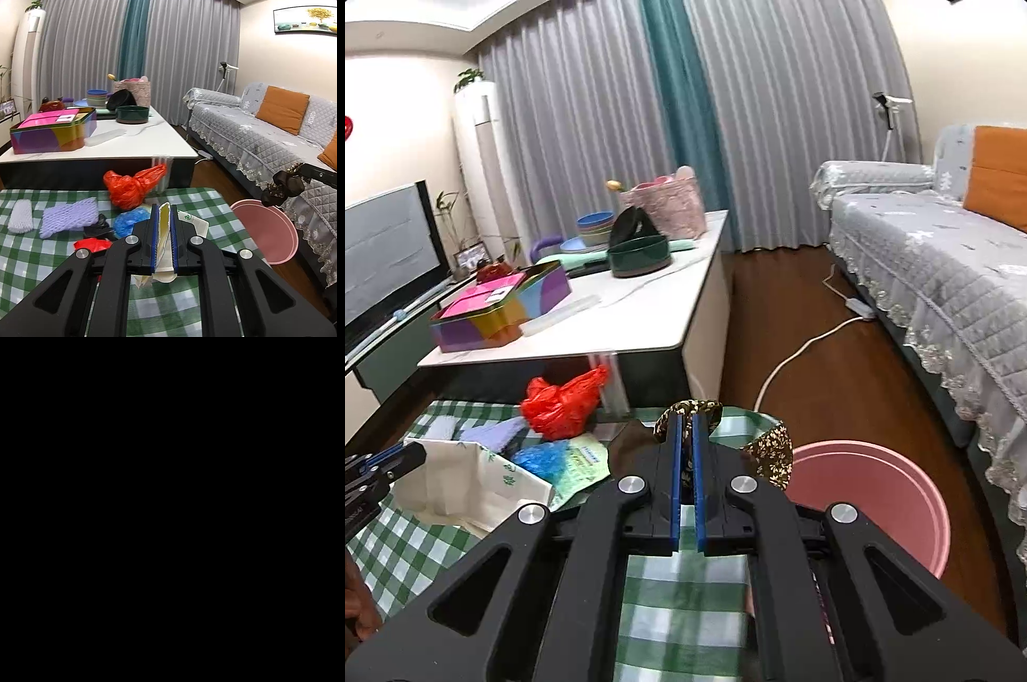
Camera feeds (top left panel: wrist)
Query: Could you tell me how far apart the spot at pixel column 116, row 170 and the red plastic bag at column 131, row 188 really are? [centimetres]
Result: ~6.7 cm
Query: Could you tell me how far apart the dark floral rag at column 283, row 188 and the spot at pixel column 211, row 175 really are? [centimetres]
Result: ~97.3 cm
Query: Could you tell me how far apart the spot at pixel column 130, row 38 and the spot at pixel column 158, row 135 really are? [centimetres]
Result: ~185.8 cm
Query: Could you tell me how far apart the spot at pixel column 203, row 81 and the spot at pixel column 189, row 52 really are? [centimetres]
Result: ~49.7 cm
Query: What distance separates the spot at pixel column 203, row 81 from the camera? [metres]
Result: ~2.070 m
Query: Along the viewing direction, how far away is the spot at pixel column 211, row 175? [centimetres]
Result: ~114.5 cm
